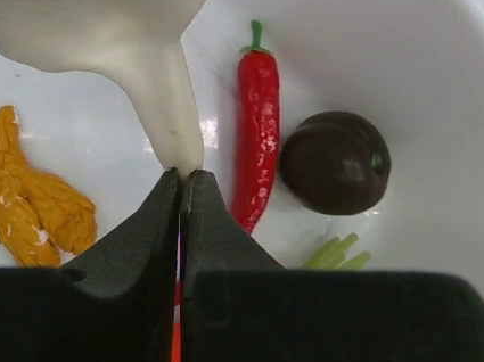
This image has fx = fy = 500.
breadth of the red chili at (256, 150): 0.024m
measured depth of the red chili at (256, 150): 0.293m
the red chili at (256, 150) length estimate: 0.108m
